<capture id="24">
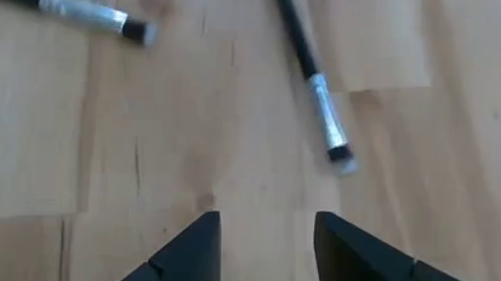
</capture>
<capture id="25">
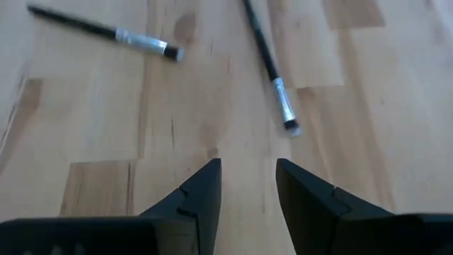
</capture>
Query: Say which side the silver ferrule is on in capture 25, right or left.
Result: Left
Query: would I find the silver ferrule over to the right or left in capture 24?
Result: Left
